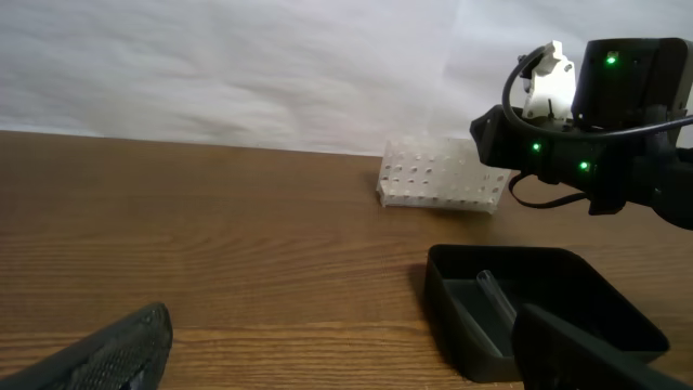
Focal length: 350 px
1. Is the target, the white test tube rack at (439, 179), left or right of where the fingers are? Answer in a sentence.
The white test tube rack at (439, 179) lies to the gripper's right.
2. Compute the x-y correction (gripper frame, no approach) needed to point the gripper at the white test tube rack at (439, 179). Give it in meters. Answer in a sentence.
To line the gripper up with the white test tube rack at (439, 179) in its own frame, it should move 0.116 m right and 0.125 m down.
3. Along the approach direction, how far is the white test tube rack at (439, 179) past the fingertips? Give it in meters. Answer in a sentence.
The fingertips would draw level with the white test tube rack at (439, 179) after a forward move of 0.389 m.
